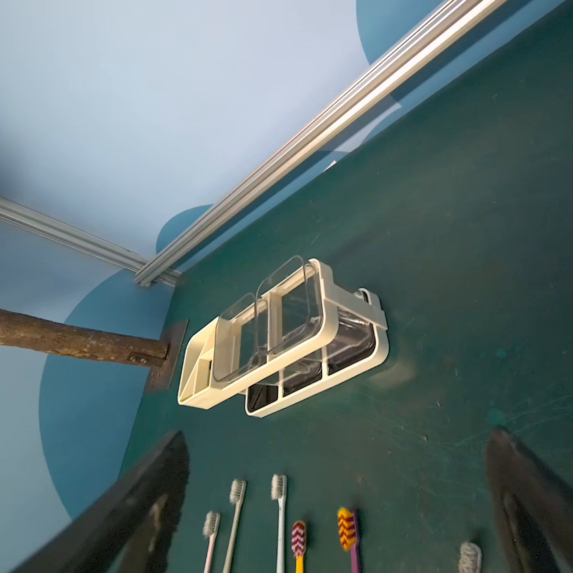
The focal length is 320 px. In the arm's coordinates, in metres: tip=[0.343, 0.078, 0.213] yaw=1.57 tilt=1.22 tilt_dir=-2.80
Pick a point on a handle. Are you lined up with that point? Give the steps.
Handle: pixel (231, 532)
Spot straight below the gripper: (534, 488)
Offset right in the image ≈ -0.348 m
Offset up in the image ≈ -0.033 m
Image right, in the arm's axes = (cos(yaw), sin(yaw)) = (cos(1.57), sin(1.57)) = (0.001, 1.000)
Image up, in the arm's axes = (-sin(yaw), cos(yaw)) = (-1.000, 0.001)
Move = offset right × image right + offset up × image up = -0.348 × (0.001, 1.000) + (-0.033) × (-1.000, 0.001) = (0.033, -0.348) m
Goal = tip + move = (0.343, 0.078) + (0.033, -0.348) = (0.376, -0.270) m
Distance to move = √(0.033² + (-0.348)²) = 0.350 m
Lined up (within 0.02 m)? 0.350 ≥ 0.02, so no
